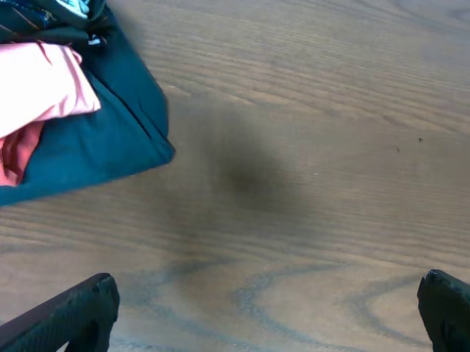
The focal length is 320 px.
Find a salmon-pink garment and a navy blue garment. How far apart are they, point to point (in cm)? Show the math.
Salmon-pink garment: at (23, 84), depth ≈ 21.9 cm
Navy blue garment: at (101, 146), depth ≈ 27.5 cm
Gap in the image plane ≈ 4.5 cm
Depth gap = 27.5 - 21.9 = 5.6 cm
Straight-line distance = √(gap in the image plane² + depth gap²) = √(4.5² + 5.6²) = 7.2 cm
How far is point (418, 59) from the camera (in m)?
0.466
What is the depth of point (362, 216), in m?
0.346
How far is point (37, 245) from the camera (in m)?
0.277
